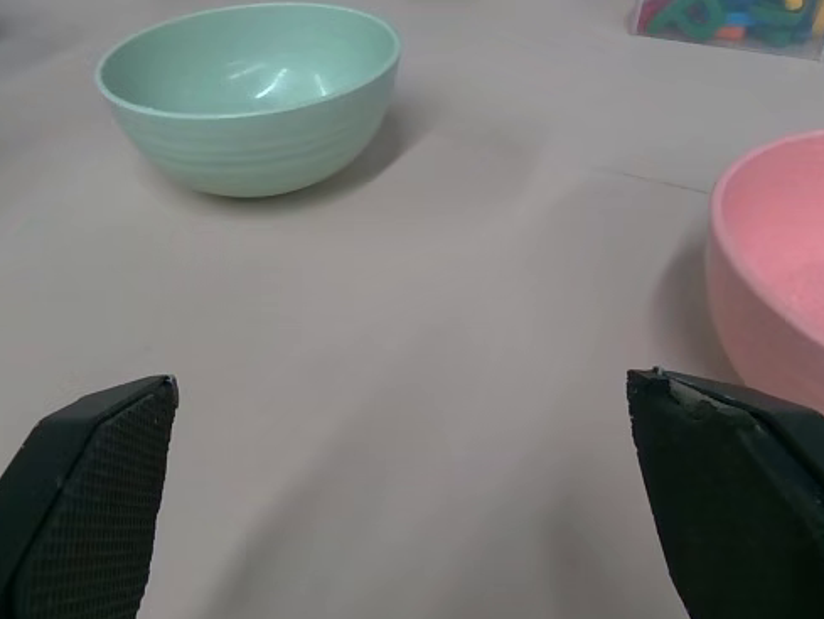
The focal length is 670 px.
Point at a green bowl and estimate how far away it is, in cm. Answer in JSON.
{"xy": [250, 98], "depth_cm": 33.6}
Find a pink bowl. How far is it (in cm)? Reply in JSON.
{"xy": [801, 211], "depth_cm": 22.3}
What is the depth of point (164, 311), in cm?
24.6
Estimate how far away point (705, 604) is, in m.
0.078
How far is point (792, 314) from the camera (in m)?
0.150
